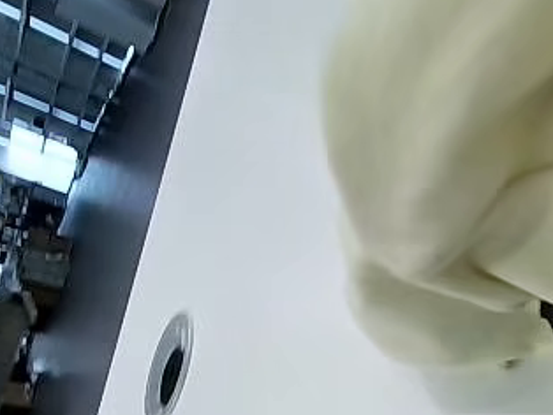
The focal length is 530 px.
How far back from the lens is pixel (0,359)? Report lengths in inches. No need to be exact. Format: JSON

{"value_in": 3}

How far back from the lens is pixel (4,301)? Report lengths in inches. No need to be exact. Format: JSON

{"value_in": 4}

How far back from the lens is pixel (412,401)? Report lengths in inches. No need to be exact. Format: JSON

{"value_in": 5}

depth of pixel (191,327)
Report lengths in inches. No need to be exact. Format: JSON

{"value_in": 12}

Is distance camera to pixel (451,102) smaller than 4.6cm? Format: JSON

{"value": false}

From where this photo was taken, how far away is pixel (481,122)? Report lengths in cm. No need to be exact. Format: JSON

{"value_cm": 7}

